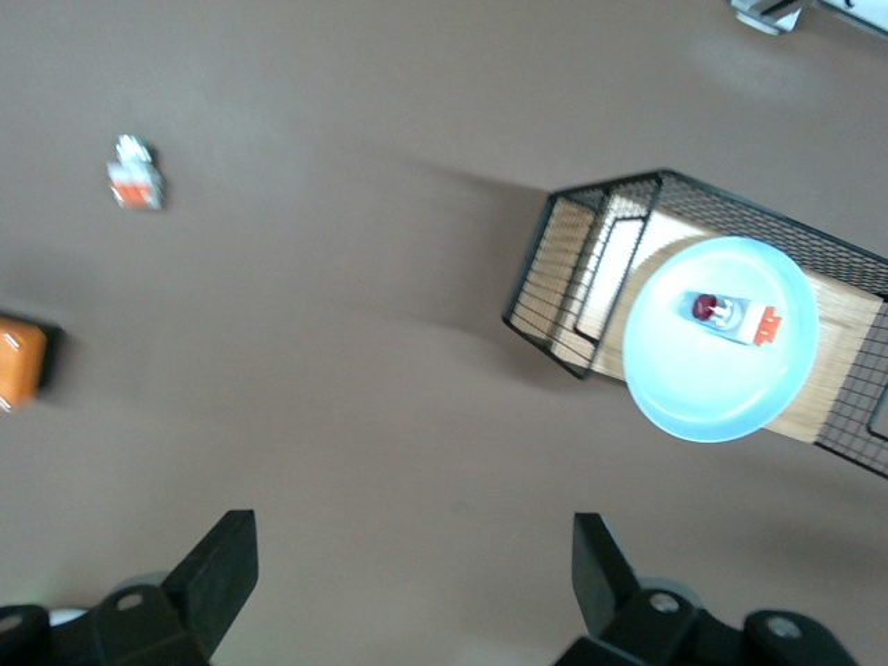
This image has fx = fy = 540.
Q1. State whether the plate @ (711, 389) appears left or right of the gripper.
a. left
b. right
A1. b.

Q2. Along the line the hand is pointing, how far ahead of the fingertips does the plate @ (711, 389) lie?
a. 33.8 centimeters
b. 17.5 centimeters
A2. a.

